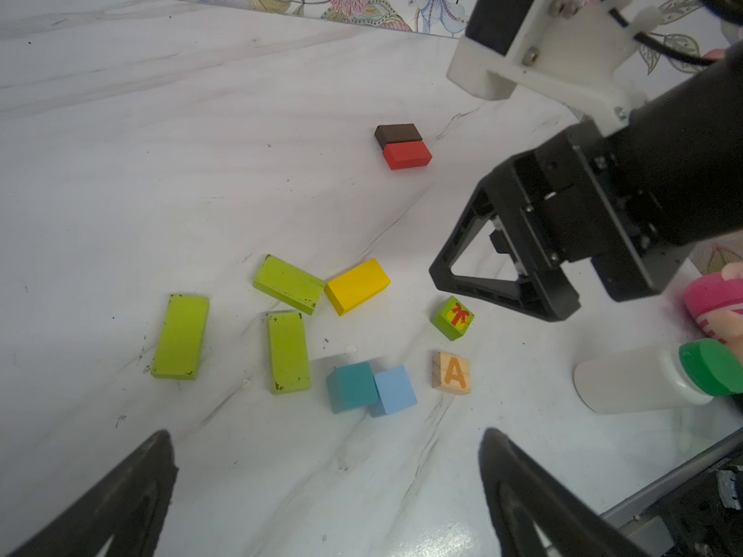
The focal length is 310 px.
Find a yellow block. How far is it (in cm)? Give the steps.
Position in the image: (365, 281)
Opposite edges: (348, 271), (366, 300)
Size in pixels = √((366 - 348)² + (300 - 271)²) = 34 px
Real size ≈ 3.1 cm
Distance = focal length · real size / size in pixels = 310 · 3.1 / 34 = 28.3 cm
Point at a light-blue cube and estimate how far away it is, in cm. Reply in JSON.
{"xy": [393, 381], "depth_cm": 25.3}
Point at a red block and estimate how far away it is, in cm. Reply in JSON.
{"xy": [405, 155], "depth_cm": 40.8}
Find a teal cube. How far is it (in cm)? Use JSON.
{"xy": [349, 381], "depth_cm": 24.4}
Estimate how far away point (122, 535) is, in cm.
7.8
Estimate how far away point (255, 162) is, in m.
0.360
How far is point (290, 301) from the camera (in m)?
0.285
